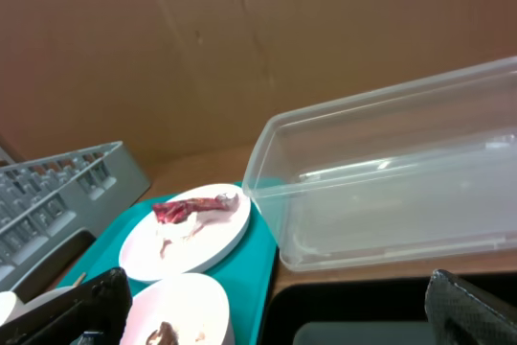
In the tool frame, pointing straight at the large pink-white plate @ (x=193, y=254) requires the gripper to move down.
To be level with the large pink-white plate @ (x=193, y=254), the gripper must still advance 23.8cm.
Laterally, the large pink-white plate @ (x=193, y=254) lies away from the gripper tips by 10.6cm to the left.
